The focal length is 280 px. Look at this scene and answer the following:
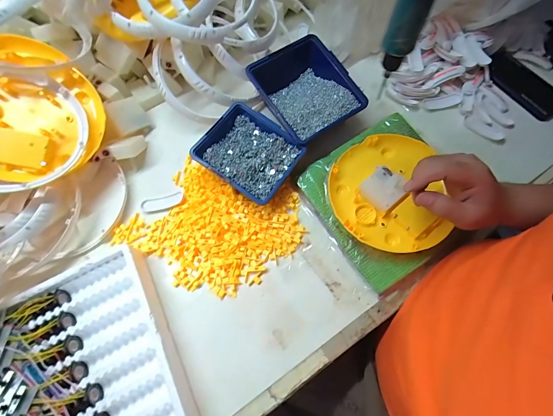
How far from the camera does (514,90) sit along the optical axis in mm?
478

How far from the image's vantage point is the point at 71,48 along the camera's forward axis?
479mm

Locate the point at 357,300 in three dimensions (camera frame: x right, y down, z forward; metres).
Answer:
(0.113, 0.128, 0.383)

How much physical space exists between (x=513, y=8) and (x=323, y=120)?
360mm

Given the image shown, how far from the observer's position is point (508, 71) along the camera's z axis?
0.493 metres

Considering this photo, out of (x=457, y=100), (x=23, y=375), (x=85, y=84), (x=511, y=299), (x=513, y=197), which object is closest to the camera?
(x=511, y=299)

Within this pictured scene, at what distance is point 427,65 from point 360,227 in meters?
0.343

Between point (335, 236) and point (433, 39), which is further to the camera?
point (433, 39)

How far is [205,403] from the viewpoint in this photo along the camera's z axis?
1.159 feet

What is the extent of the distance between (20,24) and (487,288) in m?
0.748

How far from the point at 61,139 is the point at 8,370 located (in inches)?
11.99

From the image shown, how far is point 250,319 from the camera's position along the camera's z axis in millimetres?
382

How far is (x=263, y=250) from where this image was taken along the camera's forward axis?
41.3 centimetres

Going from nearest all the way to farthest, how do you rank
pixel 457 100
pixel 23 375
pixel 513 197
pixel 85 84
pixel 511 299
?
pixel 511 299 → pixel 513 197 → pixel 23 375 → pixel 85 84 → pixel 457 100

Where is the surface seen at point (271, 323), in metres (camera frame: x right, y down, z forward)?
(-0.006, 0.155, 0.379)

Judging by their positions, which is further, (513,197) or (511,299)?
(513,197)

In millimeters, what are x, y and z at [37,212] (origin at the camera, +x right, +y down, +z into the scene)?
(-330, 6, 405)

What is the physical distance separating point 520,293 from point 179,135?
494 millimetres

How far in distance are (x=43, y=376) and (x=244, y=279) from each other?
0.835 feet

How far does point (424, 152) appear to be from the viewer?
422 mm

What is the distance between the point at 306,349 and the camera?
0.367 m

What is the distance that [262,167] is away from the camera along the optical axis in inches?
16.83

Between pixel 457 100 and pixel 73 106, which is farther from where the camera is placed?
pixel 457 100
